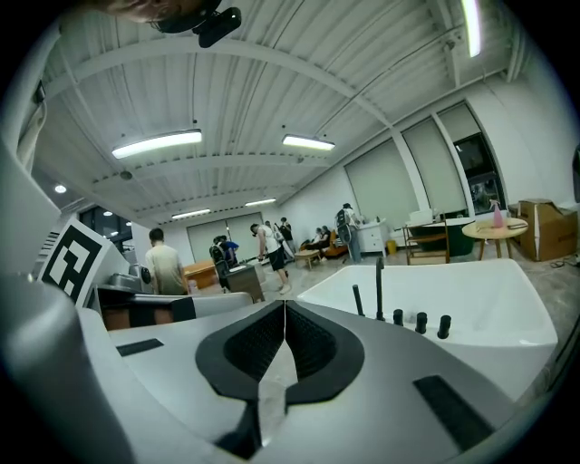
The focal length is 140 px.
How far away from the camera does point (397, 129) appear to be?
6.678 feet

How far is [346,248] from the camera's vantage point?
3.788m

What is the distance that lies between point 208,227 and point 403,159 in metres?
6.181

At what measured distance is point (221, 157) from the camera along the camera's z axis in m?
2.166

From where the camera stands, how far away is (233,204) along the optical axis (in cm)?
475.3

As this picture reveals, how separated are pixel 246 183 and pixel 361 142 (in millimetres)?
3152

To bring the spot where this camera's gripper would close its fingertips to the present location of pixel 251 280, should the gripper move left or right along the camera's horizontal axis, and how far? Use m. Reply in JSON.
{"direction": "left", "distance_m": 0.580}

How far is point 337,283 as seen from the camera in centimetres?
124.5

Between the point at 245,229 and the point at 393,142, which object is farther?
the point at 245,229

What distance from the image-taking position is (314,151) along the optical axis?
2994mm

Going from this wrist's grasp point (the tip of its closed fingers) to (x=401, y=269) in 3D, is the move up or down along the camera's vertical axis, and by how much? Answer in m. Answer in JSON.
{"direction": "down", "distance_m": 0.239}

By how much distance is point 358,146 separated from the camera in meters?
2.721

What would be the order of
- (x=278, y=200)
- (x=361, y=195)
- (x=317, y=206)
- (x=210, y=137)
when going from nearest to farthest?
(x=210, y=137) → (x=361, y=195) → (x=317, y=206) → (x=278, y=200)

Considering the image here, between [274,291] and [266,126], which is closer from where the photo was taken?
[266,126]

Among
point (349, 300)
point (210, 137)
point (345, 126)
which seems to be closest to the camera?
point (349, 300)

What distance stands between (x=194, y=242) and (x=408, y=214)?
6.533m

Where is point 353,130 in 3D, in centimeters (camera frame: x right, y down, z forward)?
(137.1, -218.6, 234.3)

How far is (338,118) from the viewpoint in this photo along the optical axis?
1.952 meters

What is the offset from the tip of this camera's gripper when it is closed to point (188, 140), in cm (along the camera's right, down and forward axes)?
(-120.0, -116.7, 114.3)

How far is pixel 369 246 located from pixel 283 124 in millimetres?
3003

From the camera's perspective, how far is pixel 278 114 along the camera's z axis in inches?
65.38

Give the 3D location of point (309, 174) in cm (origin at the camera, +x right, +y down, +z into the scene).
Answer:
(67.9, -195.8, 433.4)

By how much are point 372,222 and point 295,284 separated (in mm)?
2373

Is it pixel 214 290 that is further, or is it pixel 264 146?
pixel 214 290

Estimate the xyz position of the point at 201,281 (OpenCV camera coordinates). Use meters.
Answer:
(-3.161, 1.746, 4.327)

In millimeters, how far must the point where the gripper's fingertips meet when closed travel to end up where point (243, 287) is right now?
2118

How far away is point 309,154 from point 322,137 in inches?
25.22
